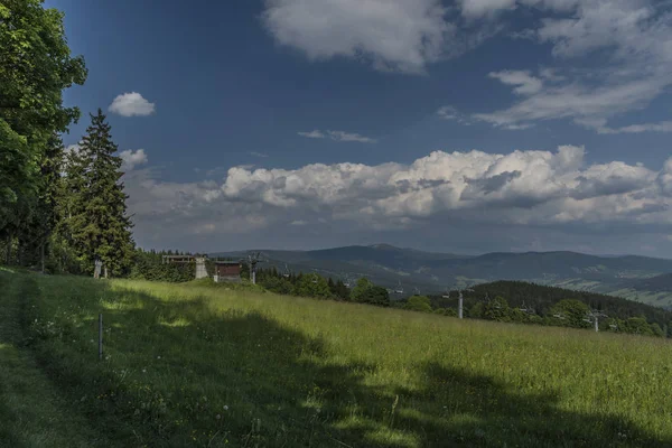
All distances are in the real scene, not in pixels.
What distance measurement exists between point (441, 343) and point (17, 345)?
11.7m

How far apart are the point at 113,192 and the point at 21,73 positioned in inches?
1368

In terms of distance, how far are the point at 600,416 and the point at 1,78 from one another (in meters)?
20.3

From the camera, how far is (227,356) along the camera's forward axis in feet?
35.2

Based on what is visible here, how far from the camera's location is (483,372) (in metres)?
9.95

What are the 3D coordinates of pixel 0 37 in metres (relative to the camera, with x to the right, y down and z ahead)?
(-11.30, -6.28, 13.12)

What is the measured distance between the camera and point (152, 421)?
606 cm

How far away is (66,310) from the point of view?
13.2 metres

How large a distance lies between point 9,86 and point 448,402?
17128 mm

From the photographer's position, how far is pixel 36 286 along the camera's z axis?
18703 mm

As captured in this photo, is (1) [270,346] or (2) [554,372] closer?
(2) [554,372]

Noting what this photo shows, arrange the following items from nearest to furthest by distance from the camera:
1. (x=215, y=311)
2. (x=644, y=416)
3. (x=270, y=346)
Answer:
(x=644, y=416), (x=270, y=346), (x=215, y=311)

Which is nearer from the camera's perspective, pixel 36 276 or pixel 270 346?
pixel 270 346

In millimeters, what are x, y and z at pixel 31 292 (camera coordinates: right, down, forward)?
(-12997, 2944, 16656)

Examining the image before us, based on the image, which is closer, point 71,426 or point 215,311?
point 71,426

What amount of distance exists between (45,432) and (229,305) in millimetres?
12234

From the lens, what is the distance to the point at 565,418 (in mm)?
7383

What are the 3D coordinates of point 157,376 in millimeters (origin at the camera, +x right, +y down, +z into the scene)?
(-3648, 3122, 7957)

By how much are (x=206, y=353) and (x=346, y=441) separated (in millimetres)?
6003

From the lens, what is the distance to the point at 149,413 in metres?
6.24

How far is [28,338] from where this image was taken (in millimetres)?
9828

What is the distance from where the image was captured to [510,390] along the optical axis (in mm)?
8977

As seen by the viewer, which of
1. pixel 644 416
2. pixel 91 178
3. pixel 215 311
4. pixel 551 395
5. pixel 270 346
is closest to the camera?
pixel 644 416
